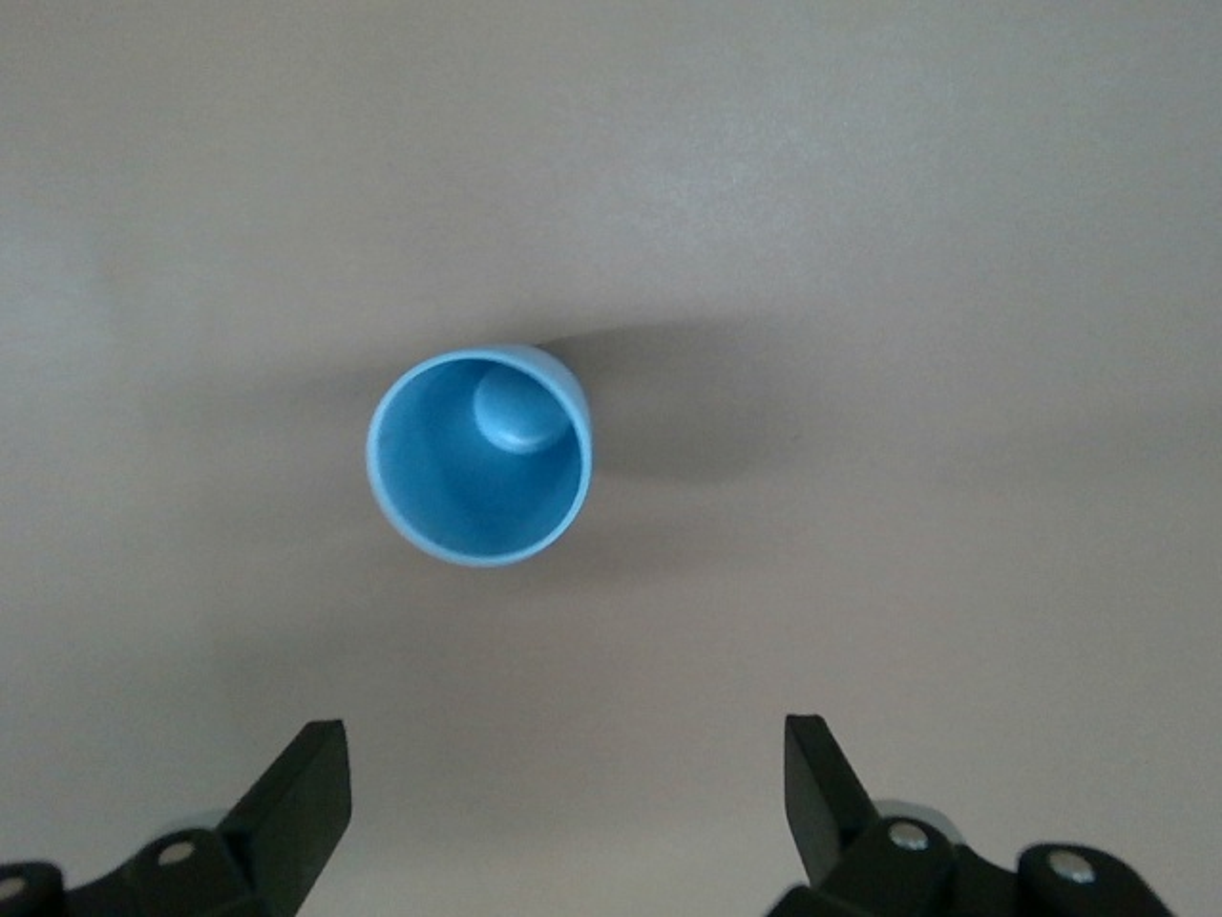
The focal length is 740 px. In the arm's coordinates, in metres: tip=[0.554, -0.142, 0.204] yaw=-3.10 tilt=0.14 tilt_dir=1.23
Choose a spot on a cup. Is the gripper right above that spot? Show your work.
Cup: pixel (482, 444)
Spot straight below the gripper: (611, 478)
Offset right in the image ≈ -0.063 m
Offset up in the image ≈ 0.020 m
Image right, in the arm's axes = (cos(yaw), sin(yaw)) = (cos(-3.10), sin(-3.10)) = (-0.999, -0.042)
Image up, in the arm's axes = (-sin(yaw), cos(yaw)) = (0.042, -0.999)
Move = offset right × image right + offset up × image up = -0.063 × (-0.999, -0.042) + 0.020 × (0.042, -0.999) = (0.064, -0.017) m
Goal = tip + move = (0.554, -0.142) + (0.064, -0.017) = (0.618, -0.159) m
Length of the move = √(0.064² + (-0.017)²) = 0.066 m
Lined up (within 0.02 m)? 0.066 ≥ 0.02, so no
